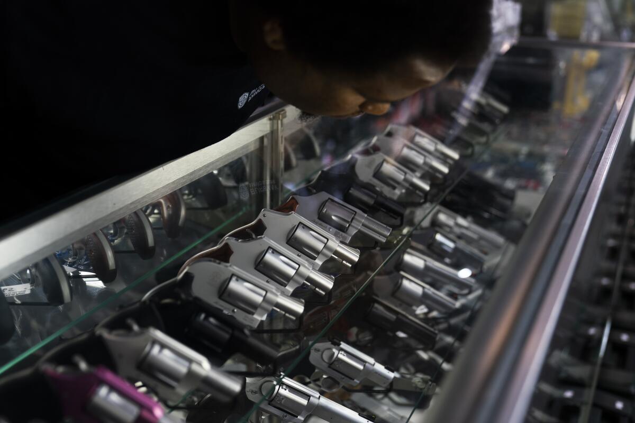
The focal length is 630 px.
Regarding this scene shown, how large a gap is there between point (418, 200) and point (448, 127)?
1.46 ft

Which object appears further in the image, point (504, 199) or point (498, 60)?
point (498, 60)

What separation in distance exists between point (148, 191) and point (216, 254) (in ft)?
0.49

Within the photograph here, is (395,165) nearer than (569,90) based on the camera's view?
Yes

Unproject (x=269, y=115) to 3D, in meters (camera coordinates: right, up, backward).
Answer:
(-0.08, 0.17, -1.09)

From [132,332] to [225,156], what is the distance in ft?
1.44

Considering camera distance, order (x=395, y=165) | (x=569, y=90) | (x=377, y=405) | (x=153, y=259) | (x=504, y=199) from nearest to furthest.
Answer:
(x=153, y=259) → (x=377, y=405) → (x=395, y=165) → (x=504, y=199) → (x=569, y=90)

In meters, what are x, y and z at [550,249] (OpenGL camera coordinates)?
(0.22, -0.04, -0.61)

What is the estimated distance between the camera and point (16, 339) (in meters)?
0.68

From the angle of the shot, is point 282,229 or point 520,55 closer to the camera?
point 282,229

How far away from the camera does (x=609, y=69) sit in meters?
1.90

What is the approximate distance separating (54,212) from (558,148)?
1.27 metres

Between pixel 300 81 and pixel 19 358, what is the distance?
1.36 ft

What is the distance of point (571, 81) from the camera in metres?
1.99

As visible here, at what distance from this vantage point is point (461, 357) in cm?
46

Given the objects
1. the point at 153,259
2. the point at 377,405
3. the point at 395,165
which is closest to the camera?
the point at 153,259

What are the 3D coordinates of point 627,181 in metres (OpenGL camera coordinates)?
(1.19, 0.11, -2.42)

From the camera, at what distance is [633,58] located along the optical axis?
1.93 meters

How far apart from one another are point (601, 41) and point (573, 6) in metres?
1.49

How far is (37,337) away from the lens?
681 millimetres

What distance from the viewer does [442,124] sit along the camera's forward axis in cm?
158

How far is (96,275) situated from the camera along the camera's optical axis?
0.78 metres

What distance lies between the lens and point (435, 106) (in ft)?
5.32
